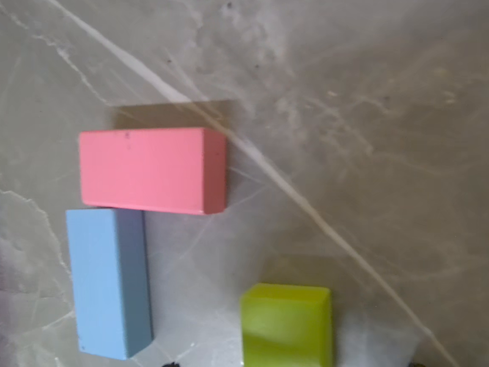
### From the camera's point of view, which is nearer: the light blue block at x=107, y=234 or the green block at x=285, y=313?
the green block

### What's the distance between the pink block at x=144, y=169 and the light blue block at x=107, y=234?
about 3.3 centimetres

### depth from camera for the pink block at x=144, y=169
about 10.8 centimetres

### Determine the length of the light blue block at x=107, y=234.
about 6.1 centimetres

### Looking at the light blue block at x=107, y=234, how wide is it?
about 3.2 centimetres

